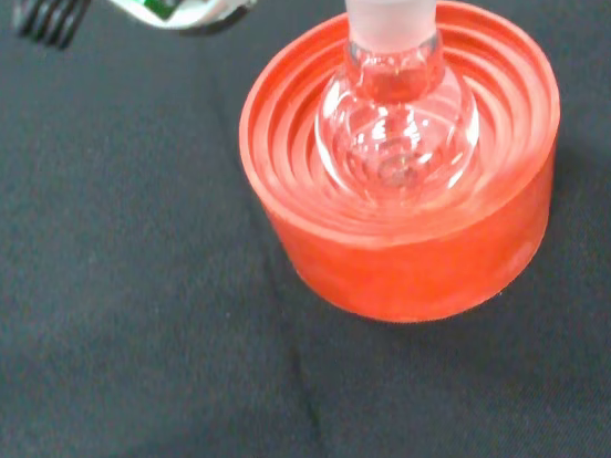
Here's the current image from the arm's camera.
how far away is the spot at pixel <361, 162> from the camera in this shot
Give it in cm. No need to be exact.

20

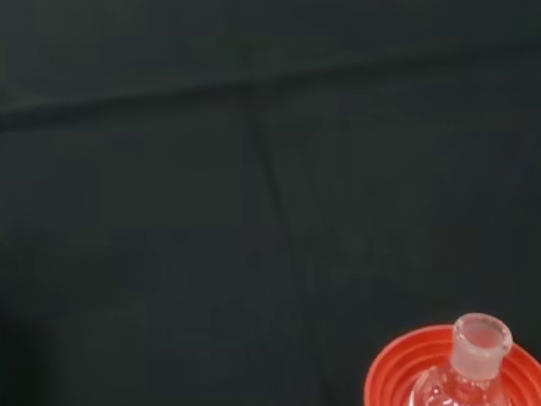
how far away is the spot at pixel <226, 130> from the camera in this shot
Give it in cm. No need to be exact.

69

